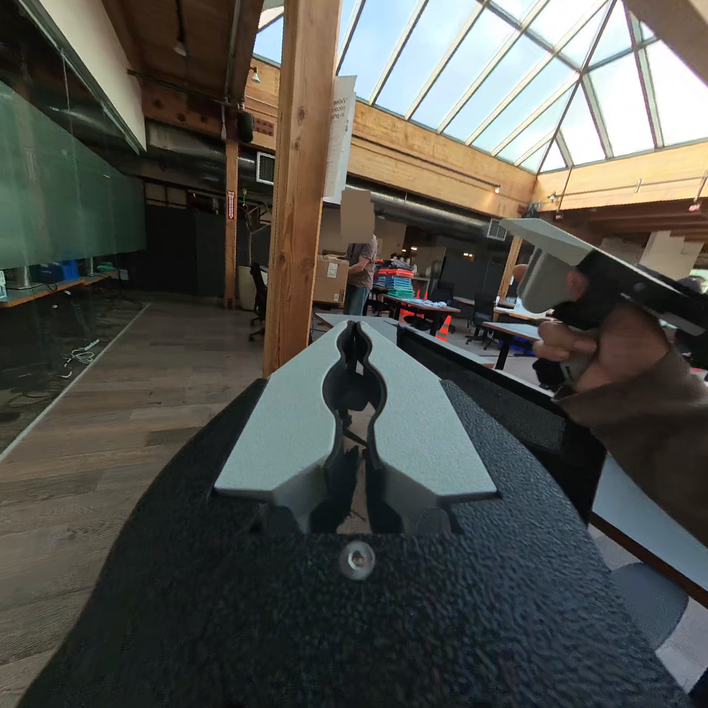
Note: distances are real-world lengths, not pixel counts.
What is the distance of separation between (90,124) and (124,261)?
2273 mm

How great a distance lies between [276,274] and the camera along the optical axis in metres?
1.292

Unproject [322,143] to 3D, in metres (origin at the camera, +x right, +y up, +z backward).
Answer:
(-0.125, 0.844, -1.194)

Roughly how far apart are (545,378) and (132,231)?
17.469 ft

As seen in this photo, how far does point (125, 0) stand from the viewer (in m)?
3.090

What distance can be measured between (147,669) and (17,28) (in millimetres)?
3108

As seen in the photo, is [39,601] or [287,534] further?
[39,601]

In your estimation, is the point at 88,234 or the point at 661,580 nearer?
the point at 661,580

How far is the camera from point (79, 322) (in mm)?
2674

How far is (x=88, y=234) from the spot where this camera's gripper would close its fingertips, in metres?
3.566

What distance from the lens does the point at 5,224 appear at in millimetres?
1567

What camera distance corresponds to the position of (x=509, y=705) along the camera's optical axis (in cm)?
3.7

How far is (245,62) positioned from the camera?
11.106 ft

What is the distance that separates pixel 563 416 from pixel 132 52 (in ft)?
19.021

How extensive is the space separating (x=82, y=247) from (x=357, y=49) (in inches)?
207.16

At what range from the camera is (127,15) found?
330.8 centimetres

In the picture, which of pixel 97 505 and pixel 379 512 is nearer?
pixel 379 512

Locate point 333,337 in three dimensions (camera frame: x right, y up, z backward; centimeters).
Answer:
(-0.8, 0.6, -11.7)

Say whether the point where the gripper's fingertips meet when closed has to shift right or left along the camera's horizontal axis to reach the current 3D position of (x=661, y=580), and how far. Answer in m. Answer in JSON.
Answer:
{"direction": "right", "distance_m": 0.593}

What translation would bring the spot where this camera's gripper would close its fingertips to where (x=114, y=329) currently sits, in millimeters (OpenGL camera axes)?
(-3004, 297, -3573)

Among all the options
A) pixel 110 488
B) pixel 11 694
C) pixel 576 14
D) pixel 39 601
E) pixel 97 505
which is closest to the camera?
pixel 11 694

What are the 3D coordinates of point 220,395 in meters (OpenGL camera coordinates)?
(-1.119, -0.350, -2.487)

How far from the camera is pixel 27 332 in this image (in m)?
2.057

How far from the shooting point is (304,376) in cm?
9.7

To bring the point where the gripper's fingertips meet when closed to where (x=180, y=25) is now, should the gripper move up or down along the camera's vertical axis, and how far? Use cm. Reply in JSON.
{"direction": "up", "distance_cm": 364.7}

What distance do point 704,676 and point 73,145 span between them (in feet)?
13.319

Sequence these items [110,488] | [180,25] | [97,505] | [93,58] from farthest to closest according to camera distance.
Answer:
[180,25] > [93,58] > [110,488] > [97,505]
